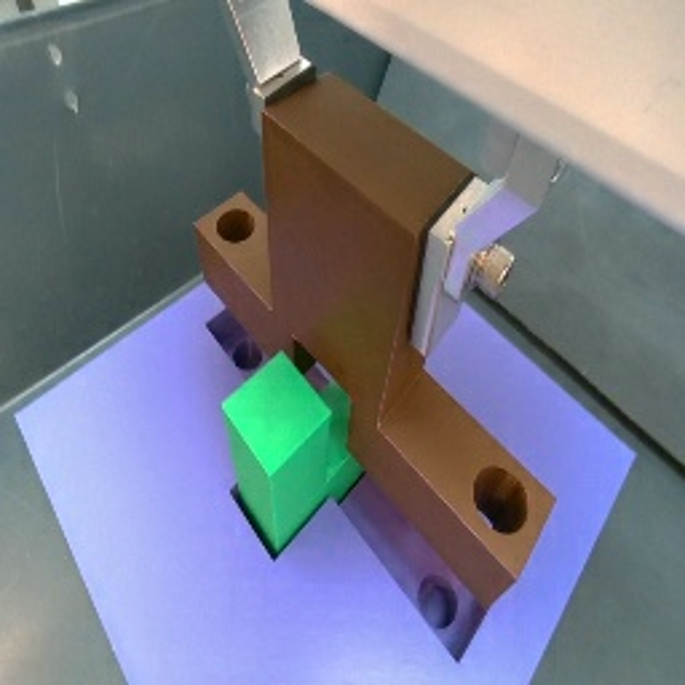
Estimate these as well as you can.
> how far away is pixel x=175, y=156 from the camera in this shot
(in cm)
30.1
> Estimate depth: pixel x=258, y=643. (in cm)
16.6
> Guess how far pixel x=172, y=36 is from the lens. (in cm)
27.5
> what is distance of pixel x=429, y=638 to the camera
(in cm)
17.1
